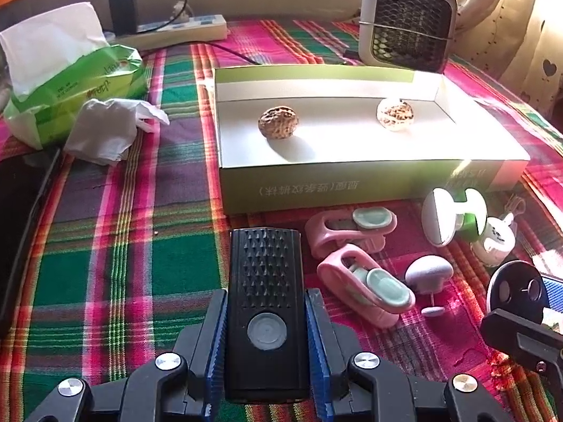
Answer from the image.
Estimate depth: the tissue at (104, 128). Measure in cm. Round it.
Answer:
23 cm
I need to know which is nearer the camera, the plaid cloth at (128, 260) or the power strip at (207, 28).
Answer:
the plaid cloth
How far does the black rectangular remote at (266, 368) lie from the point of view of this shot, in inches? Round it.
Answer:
4 in
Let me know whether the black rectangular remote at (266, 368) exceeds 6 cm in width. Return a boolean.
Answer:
false
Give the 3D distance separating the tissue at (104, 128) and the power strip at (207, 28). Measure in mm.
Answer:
277 mm
